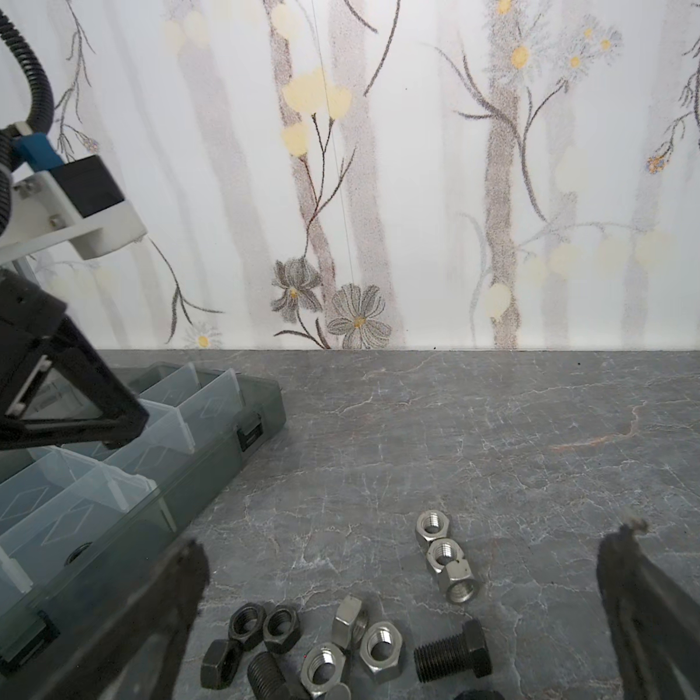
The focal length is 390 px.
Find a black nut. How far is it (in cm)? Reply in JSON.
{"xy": [283, 623], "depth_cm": 25.9}
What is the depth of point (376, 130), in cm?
48.5
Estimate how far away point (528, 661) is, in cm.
22.5
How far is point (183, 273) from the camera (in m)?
0.624
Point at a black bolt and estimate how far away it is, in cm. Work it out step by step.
Location: (458, 652)
Edge pixels: (415, 663), (486, 645)
Size in the image = sqrt((486 - 415)**2 + (663 - 645)**2) = 73 px
Real size ~ 4.1 cm
Depth = focal length * real size / size in the image = 390 * 4.1 / 73 = 21.9 cm
